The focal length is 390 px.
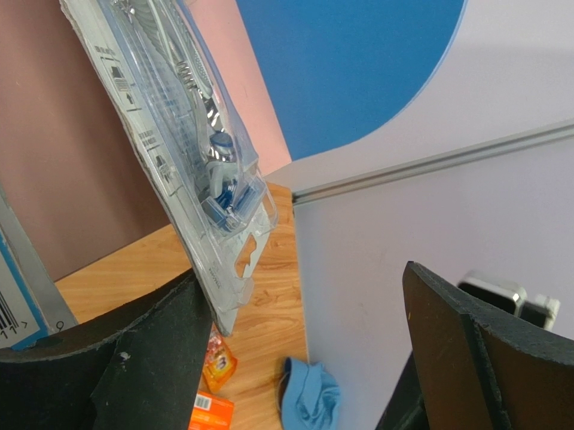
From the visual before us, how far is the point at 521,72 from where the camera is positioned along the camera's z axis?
55.2 cm

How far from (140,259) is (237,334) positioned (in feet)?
0.831

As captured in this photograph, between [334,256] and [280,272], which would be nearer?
[280,272]

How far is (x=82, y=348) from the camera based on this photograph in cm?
6.8

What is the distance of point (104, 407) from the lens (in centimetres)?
6.9

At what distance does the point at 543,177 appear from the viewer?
2.473 feet

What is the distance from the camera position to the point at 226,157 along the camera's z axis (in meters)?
0.146

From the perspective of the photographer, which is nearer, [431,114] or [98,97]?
[98,97]

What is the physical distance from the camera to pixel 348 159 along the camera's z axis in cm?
86.0

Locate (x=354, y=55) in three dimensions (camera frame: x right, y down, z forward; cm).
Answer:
(3.8, -8.9, 21.5)

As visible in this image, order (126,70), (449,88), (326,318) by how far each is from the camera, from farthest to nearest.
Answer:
(326,318)
(449,88)
(126,70)

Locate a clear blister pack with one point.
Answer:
[194, 153]

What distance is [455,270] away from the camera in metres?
0.830

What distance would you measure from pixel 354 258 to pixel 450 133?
37.9 cm

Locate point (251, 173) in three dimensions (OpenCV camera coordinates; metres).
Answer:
(-0.015, -0.017, 0.163)

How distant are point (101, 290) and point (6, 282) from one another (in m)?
0.511

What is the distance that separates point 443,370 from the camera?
9.8 centimetres

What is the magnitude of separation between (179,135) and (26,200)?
4.5 cm
